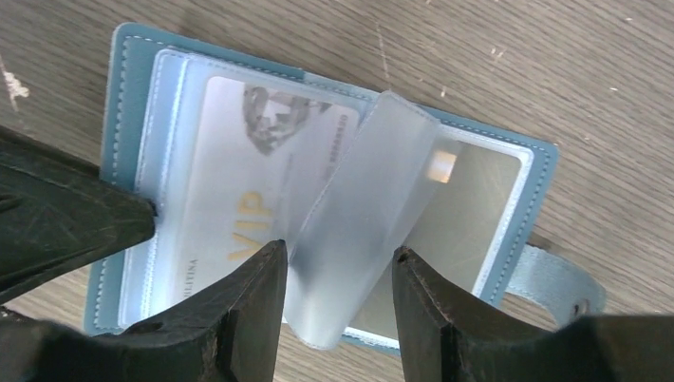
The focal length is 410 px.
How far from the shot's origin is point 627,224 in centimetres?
15.9

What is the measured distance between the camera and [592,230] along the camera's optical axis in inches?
6.32

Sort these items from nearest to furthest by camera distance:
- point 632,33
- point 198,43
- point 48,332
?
point 48,332 < point 198,43 < point 632,33

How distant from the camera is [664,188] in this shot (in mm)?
155

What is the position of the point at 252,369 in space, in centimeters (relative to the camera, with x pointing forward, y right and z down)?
(9.5, -2.0, 4.2)

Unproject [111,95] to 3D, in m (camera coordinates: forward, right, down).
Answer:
(0.118, -0.064, -0.027)

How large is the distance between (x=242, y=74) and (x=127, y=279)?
3.10 inches

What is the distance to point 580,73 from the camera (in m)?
0.15

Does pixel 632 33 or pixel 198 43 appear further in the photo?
pixel 632 33

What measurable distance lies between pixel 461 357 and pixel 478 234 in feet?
0.37

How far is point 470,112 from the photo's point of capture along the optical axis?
6.04 inches

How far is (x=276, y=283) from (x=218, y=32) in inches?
3.70

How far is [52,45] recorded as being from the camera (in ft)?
0.52

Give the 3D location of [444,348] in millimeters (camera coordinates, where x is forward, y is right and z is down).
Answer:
(68, 18, 27)

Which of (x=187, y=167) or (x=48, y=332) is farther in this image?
(x=187, y=167)

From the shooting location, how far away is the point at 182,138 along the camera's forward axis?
129 millimetres

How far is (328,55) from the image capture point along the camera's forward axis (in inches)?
6.00

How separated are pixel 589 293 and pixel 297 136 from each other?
4.43 inches

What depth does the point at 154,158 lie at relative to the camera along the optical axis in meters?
0.13

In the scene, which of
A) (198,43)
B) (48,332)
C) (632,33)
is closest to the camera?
(48,332)

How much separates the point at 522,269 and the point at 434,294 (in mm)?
84

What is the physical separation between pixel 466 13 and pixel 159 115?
4.28 inches

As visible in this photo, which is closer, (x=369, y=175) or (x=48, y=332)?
(x=48, y=332)
